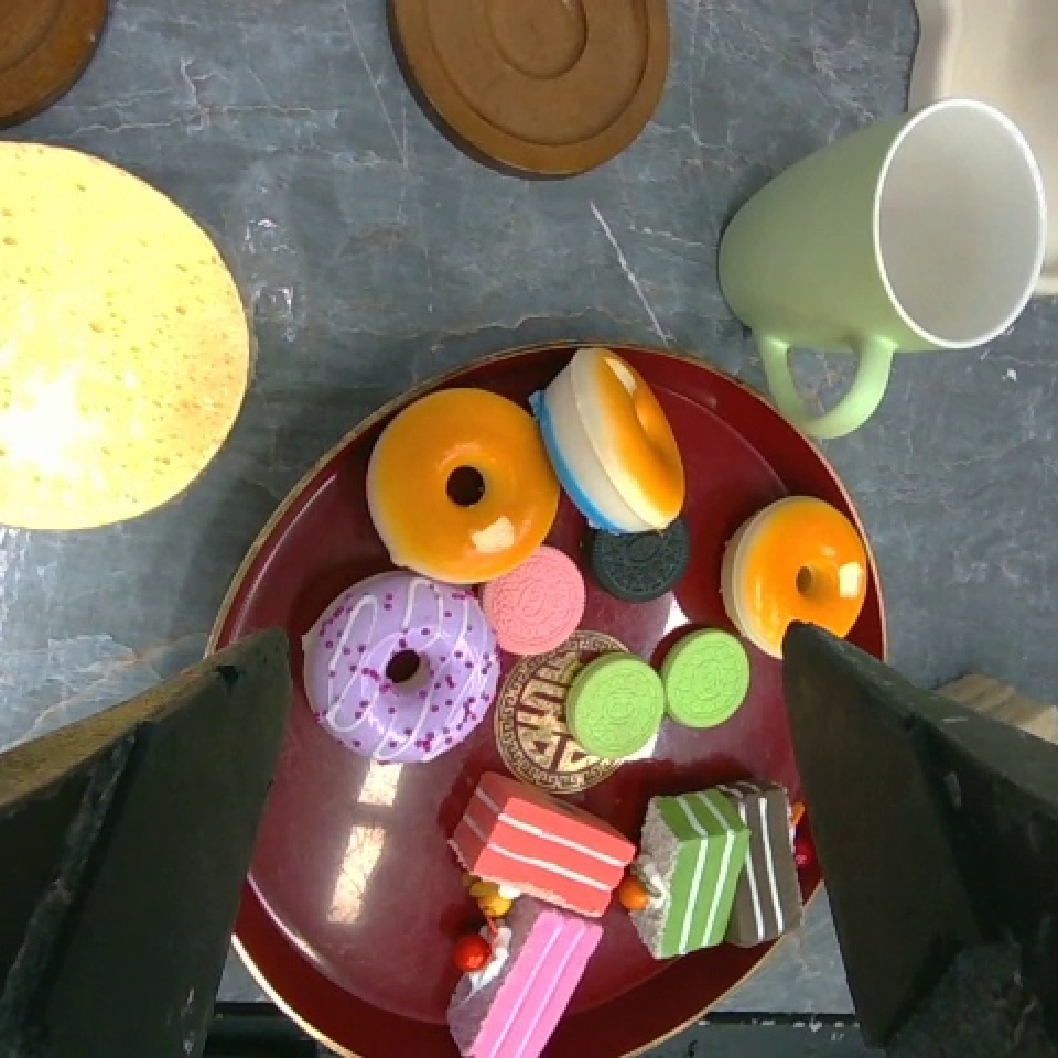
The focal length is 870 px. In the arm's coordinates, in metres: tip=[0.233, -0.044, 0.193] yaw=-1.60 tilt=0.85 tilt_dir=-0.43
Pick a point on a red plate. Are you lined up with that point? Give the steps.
Red plate: at (300, 574)
Going straight down, the gripper lands at: (335, 538)
Gap right in the image: about -0.013 m
Gap up in the image: about -0.012 m
Image right, in the arm's axes = (cos(yaw), sin(yaw)) = (cos(-1.60), sin(-1.60)) = (-0.029, -1.000)
Image up, in the arm's axes = (-sin(yaw), cos(yaw)) = (1.000, -0.029)
Move = gap right * image right + gap up * image up = -0.013 * (-0.029, -1.000) + (-0.012) * (1.000, -0.029) = (-0.012, 0.013) m
Goal = tip + move = (0.233, -0.044) + (-0.012, 0.013) = (0.221, -0.031) m
Distance to move = sqrt((-0.012)^2 + 0.013^2) = 0.018 m
Lined up (within 0.02 m)? 0.018 < 0.02, so yes
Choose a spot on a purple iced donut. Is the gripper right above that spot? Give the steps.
Purple iced donut: at (402, 668)
Going straight down, the gripper lands at: (335, 538)
Gap right in the image: about 0.021 m
Gap up in the image: about -0.048 m
Image right, in the arm's axes = (cos(yaw), sin(yaw)) = (cos(-1.60), sin(-1.60)) = (-0.029, -1.000)
Image up, in the arm's axes = (-sin(yaw), cos(yaw)) = (1.000, -0.029)
Move = gap right * image right + gap up * image up = 0.021 * (-0.029, -1.000) + (-0.048) * (1.000, -0.029) = (-0.049, -0.020) m
Goal = tip + move = (0.233, -0.044) + (-0.049, -0.020) = (0.184, -0.064) m
Distance to move = sqrt((-0.049)^2 + (-0.020)^2) = 0.053 m
Lined up (within 0.02 m)? 0.053 >= 0.02, so no
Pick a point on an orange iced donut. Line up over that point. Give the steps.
Orange iced donut: at (461, 483)
Going straight down, the gripper lands at: (335, 538)
Gap right in the image: about 0.042 m
Gap up in the image: about 0.020 m
Image right, in the arm's axes = (cos(yaw), sin(yaw)) = (cos(-1.60), sin(-1.60)) = (-0.029, -1.000)
Image up, in the arm's axes = (-sin(yaw), cos(yaw)) = (1.000, -0.029)
Move = gap right * image right + gap up * image up = 0.042 * (-0.029, -1.000) + 0.020 * (1.000, -0.029) = (0.019, -0.043) m
Goal = tip + move = (0.233, -0.044) + (0.019, -0.043) = (0.252, -0.087) m
Distance to move = sqrt(0.019^2 + (-0.043)^2) = 0.047 m
Lined up to begin with (within 0.02 m)? 0.047 >= 0.02, so no
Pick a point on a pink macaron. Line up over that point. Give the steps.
Pink macaron: at (536, 602)
Going straight down, the gripper lands at: (335, 538)
Gap right in the image: about 0.077 m
Gap up in the image: about -0.028 m
Image right, in the arm's axes = (cos(yaw), sin(yaw)) = (cos(-1.60), sin(-1.60)) = (-0.029, -1.000)
Image up, in the arm's axes = (-sin(yaw), cos(yaw)) = (1.000, -0.029)
Move = gap right * image right + gap up * image up = 0.077 * (-0.029, -1.000) + (-0.028) * (1.000, -0.029) = (-0.030, -0.076) m
Goal = tip + move = (0.233, -0.044) + (-0.030, -0.076) = (0.203, -0.120) m
Distance to move = sqrt((-0.030)^2 + (-0.076)^2) = 0.082 m
Lined up to begin with (within 0.02 m)? 0.082 >= 0.02, so no
